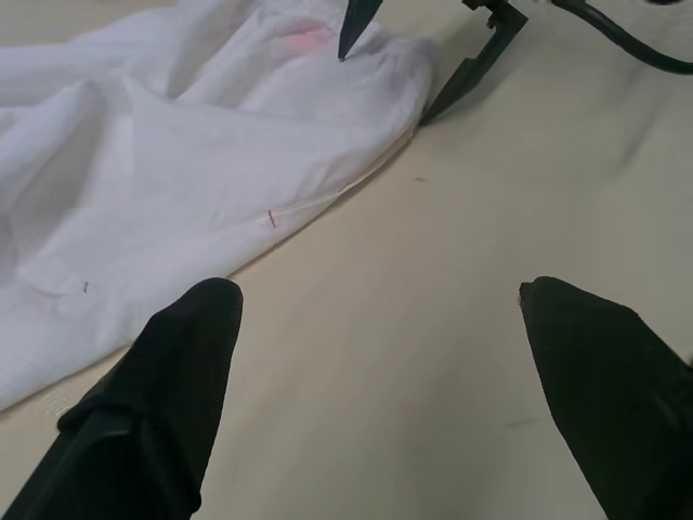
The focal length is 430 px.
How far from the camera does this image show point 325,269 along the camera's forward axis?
0.725ft

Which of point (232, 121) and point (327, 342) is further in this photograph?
point (232, 121)

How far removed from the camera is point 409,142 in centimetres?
27.0

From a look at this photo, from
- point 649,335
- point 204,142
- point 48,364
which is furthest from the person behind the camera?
point 204,142

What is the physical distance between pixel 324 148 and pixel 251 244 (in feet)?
0.232

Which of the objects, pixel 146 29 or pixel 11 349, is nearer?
pixel 11 349

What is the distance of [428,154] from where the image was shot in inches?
10.35

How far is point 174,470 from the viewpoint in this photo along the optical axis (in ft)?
0.206

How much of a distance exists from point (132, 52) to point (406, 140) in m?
0.204

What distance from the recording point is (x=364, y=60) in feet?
0.936

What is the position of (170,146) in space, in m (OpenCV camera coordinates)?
(-0.105, -0.069, 0.254)

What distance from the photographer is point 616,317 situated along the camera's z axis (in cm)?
7.6

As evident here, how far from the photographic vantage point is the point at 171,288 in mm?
210

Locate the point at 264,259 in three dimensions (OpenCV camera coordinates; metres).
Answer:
(-0.043, -0.001, 0.227)

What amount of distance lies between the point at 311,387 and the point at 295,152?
0.132m

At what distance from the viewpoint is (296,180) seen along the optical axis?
235mm

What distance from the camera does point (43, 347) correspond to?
0.193 metres

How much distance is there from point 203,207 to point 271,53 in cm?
13.7

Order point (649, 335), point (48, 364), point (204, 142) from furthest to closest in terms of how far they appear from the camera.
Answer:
point (204, 142), point (48, 364), point (649, 335)

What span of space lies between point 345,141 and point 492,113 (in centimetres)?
10.4

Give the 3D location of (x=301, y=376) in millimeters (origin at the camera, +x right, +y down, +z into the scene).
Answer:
(-20, 51, 190)

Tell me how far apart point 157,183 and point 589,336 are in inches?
9.13
